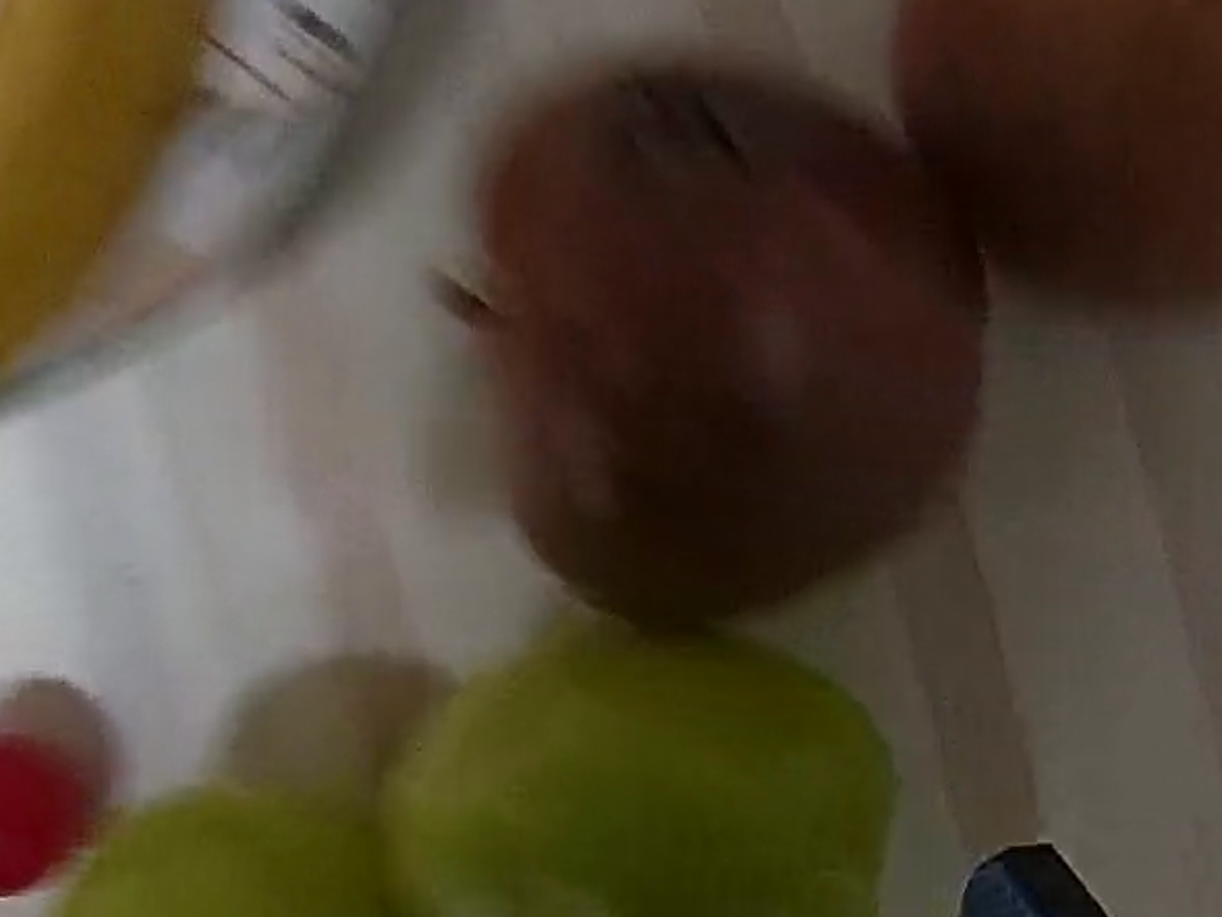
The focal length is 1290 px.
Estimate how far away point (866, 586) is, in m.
0.183
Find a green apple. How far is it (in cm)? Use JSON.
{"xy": [640, 837], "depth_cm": 14.6}
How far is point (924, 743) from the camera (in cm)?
17.9
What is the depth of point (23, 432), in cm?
22.9
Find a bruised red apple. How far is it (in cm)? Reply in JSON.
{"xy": [733, 303], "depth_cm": 13.3}
